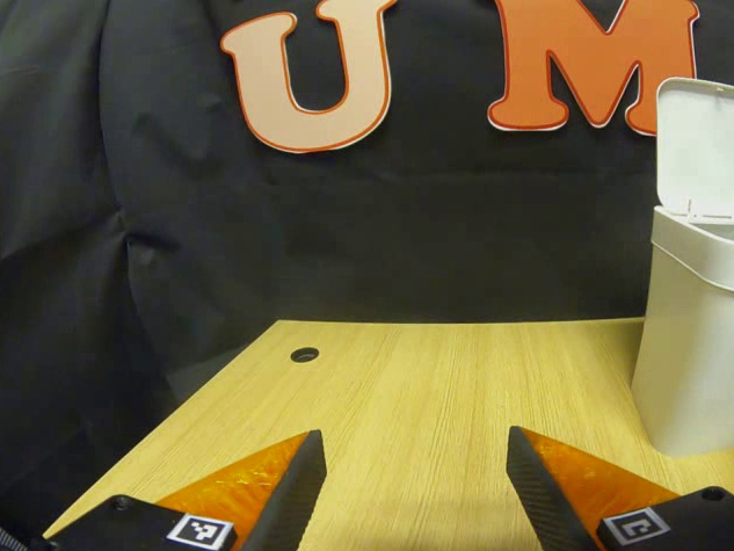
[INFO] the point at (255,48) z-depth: 472 millimetres.
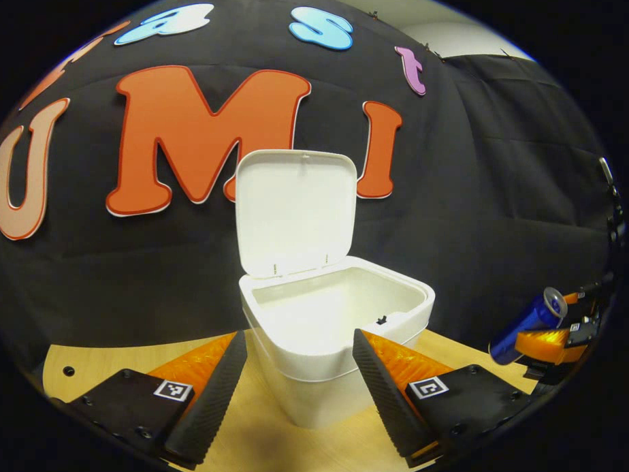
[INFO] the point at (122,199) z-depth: 242 millimetres.
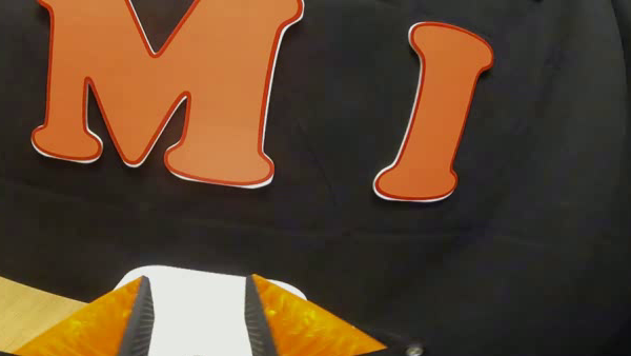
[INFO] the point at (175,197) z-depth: 443 millimetres.
